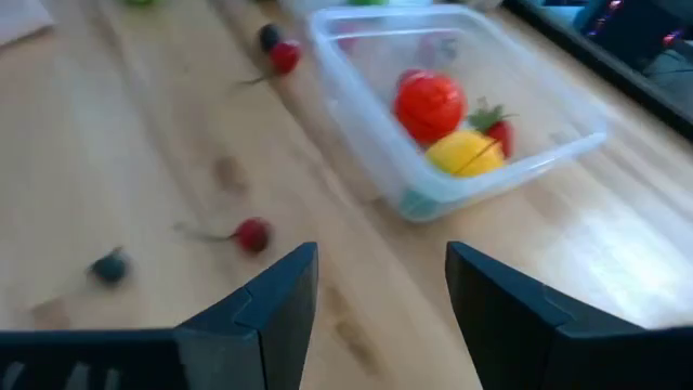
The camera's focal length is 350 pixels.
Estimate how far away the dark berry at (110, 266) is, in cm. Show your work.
Physical size ≈ 1.4 cm
Endpoints: (103, 256), (120, 280)
Apparent size = √((120 − 103)² + (280 − 256)²) = 29 px
Distance = focal length × physical size / apparent size = 350 × 1.4 / 29 = 16.9 cm
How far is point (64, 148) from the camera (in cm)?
21.3
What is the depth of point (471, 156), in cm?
22.3
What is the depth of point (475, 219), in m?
0.256
